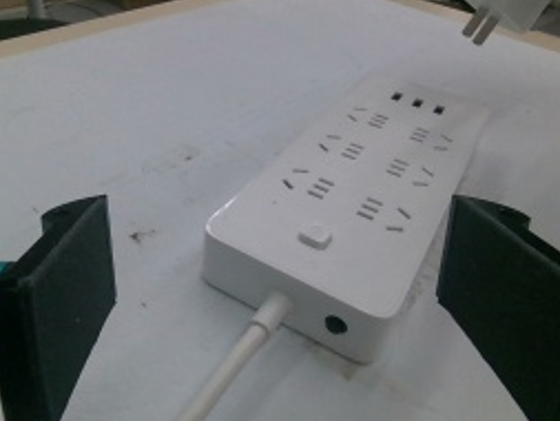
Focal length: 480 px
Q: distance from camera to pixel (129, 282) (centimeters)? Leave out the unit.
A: 21.3
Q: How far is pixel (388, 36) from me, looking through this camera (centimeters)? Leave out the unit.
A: 50.9
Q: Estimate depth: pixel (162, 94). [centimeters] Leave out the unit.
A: 35.5
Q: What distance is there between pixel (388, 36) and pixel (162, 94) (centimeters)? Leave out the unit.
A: 26.7
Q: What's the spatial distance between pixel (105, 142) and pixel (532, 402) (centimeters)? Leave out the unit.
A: 27.3
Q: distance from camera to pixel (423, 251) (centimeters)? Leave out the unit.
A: 21.1
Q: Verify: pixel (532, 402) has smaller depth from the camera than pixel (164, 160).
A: yes
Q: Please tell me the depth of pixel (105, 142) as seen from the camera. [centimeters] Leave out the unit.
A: 29.6
